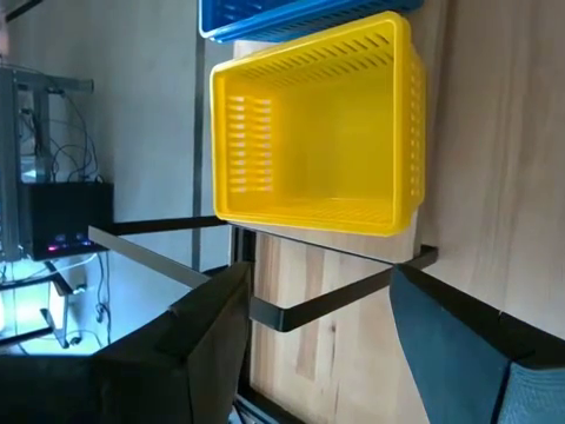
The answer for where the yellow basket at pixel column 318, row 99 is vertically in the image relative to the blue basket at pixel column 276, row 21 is down.
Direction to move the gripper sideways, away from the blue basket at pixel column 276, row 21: right.
